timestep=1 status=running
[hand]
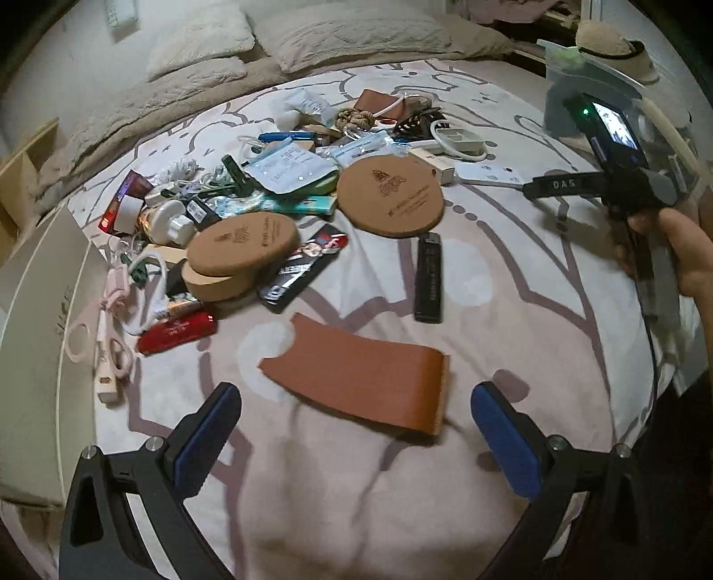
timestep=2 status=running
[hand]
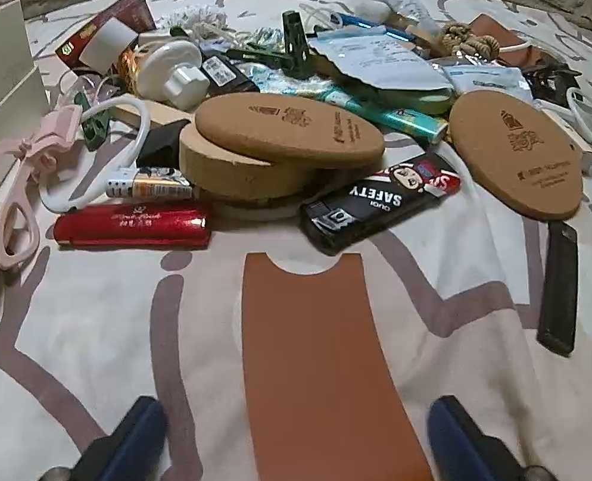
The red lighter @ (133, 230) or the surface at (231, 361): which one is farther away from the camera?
the red lighter @ (133, 230)
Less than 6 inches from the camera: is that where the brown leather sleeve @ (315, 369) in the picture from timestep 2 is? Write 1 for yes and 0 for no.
1
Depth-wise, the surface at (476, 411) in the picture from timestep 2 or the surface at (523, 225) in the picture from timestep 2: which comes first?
the surface at (476, 411) in the picture from timestep 2
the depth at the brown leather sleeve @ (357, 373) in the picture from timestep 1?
roughly 5.8 inches
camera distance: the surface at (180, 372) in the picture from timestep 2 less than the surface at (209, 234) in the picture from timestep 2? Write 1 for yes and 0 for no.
1
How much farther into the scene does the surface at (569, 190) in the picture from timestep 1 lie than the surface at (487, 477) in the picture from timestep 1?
roughly 2.0 inches
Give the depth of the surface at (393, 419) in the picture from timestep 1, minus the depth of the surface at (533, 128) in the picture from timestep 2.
-2.7 inches
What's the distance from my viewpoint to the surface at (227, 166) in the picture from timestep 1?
roughly 9.6 inches
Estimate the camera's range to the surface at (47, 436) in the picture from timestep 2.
roughly 3.7 inches
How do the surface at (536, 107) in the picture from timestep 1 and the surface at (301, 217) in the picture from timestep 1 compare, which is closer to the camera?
the surface at (301, 217) in the picture from timestep 1
